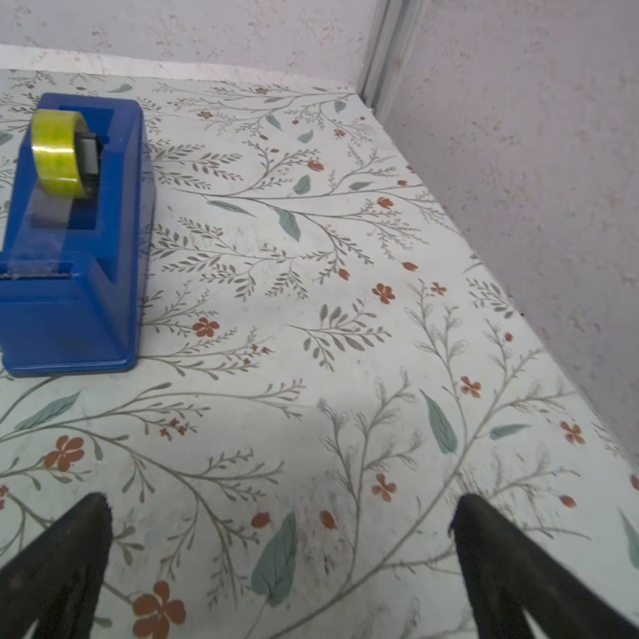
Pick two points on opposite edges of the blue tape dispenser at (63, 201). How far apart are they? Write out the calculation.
Physical size ≈ 15.7 cm
Endpoints: (44, 375), (76, 95)
Size in pixels = √((76 - 44)² + (375 - 95)²) = 282 px
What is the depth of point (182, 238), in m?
0.259
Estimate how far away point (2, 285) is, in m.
0.142
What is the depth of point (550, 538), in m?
0.179
